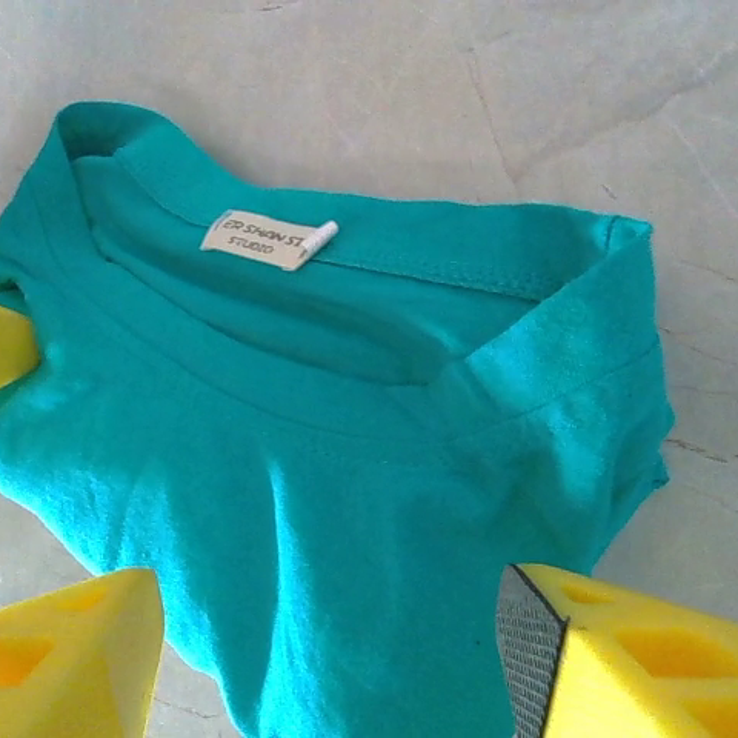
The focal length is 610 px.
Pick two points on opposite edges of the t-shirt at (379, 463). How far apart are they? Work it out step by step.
Physical size: about 17.6 cm
Opposite edges: (18, 382), (626, 519)
Apparent size = sqrt((626 - 18)^2 + (519 - 382)^2) = 623 px
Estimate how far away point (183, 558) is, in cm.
15.4
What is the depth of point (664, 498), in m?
0.147
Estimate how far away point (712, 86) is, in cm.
14.4
